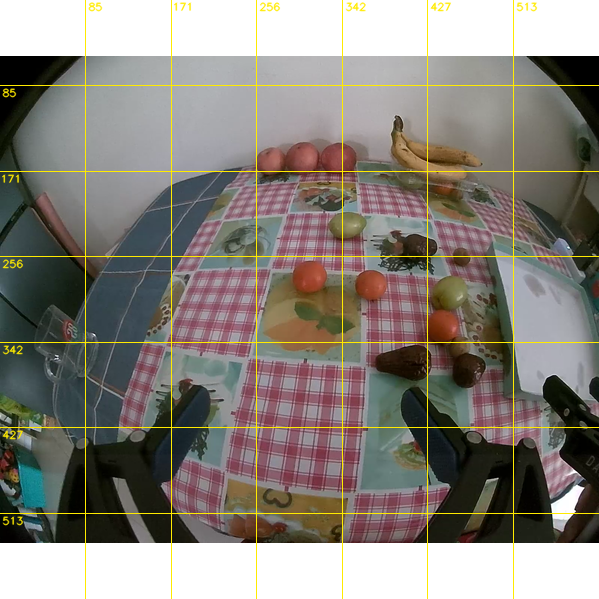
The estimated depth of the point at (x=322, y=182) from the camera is 40.9 centimeters.
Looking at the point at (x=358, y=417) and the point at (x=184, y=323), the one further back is the point at (x=184, y=323).
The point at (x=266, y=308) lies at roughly 27.4 centimeters from the camera.
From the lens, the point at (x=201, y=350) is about 25.6 centimeters away.
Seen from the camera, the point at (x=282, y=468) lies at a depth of 18.0 centimeters.
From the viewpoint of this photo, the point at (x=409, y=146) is 32.3 centimeters away.
